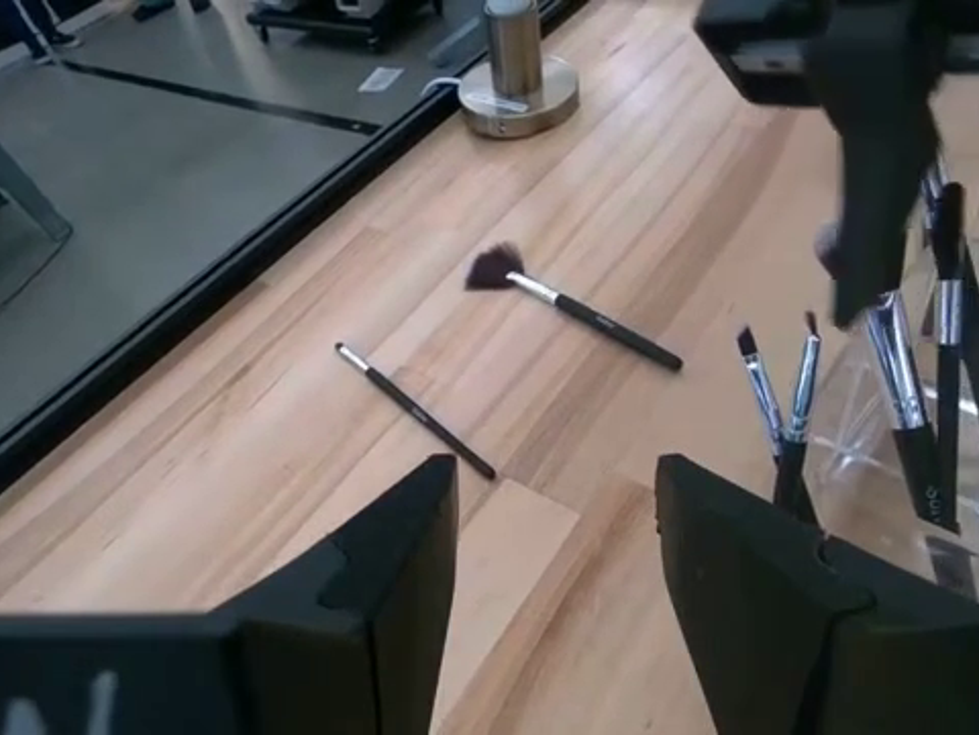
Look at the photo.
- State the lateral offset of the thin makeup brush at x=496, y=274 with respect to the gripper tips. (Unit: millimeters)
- Left by 13 mm.
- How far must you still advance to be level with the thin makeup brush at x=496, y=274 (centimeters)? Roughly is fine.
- 31 cm.
